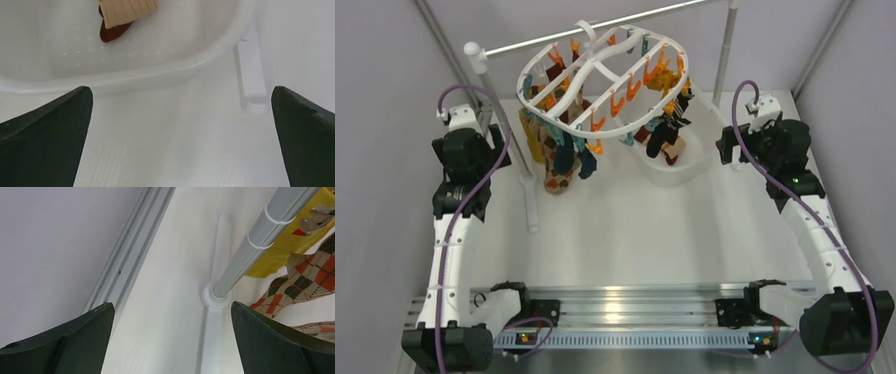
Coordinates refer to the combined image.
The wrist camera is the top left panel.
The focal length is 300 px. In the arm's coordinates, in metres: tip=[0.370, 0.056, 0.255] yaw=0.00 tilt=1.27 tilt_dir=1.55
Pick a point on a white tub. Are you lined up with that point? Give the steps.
White tub: at (244, 5)
Going straight down, the gripper lands at: (172, 143)
Gap right in the picture ≈ 0.060 m
Gap up in the picture ≈ 0.106 m
Picture right, in the arm's axes = (cos(yaw), sin(yaw)) = (cos(0.00), sin(0.00)) = (1.000, 0.000)
Picture up, in the arm's axes = (-sin(yaw), cos(yaw)) = (0.000, 1.000)
Move = gap right × picture right + gap up × picture up = 0.060 × (1.000, 0.000) + 0.106 × (0.000, 1.000) = (0.060, 0.106) m
Goal = tip + move = (0.370, 0.056) + (0.060, 0.106) = (0.430, 0.162) m
Length of the move = √(0.060² + 0.106²) = 0.122 m
Lined up (within 0.02 m)? 0.122 ≥ 0.02, so no
